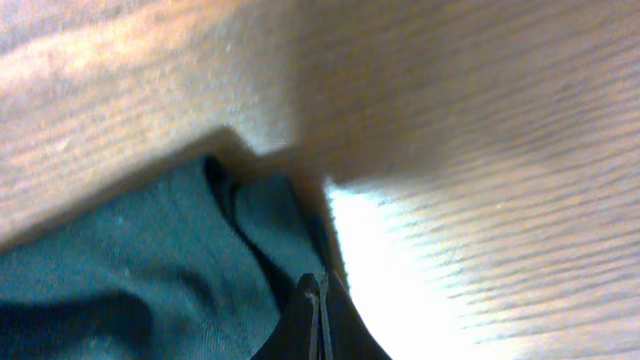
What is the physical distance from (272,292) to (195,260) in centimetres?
3.5

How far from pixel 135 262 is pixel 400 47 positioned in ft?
0.445

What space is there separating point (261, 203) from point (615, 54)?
12.9 cm

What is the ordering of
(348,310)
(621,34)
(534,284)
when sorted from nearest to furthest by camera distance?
(348,310) < (621,34) < (534,284)

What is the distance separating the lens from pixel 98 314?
0.148 meters

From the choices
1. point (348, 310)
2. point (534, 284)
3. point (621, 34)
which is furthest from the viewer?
point (534, 284)

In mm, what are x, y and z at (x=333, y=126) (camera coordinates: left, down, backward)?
(-6, -19, -119)

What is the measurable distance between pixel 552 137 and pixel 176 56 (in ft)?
0.448

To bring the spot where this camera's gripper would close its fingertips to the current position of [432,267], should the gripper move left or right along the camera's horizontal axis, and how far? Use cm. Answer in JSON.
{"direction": "right", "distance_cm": 4.7}

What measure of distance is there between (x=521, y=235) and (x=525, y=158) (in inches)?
1.20

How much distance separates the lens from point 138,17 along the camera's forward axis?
11.4 centimetres

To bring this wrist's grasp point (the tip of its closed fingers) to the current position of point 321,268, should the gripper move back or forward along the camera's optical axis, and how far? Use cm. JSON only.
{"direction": "forward", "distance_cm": 3.5}

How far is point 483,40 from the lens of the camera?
0.106m

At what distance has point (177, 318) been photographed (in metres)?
0.143

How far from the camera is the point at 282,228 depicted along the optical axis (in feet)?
0.415

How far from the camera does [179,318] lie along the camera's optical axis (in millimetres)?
143

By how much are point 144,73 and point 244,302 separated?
0.099 meters

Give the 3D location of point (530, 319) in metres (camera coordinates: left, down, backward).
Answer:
(-0.089, 0.059, -0.134)

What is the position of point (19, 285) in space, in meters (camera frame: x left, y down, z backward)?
(0.137, 0.049, -0.148)

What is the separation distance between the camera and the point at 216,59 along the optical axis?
11.6 centimetres

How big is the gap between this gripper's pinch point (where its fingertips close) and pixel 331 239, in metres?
0.039

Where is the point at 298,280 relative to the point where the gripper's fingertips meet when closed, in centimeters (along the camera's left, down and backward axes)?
(0.7, 0.7, -3.8)

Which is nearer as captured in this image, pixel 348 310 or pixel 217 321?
pixel 348 310

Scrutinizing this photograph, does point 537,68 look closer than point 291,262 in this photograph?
Yes

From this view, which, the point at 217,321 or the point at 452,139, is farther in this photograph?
the point at 217,321

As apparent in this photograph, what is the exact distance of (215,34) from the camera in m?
0.113

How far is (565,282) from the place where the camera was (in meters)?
0.128
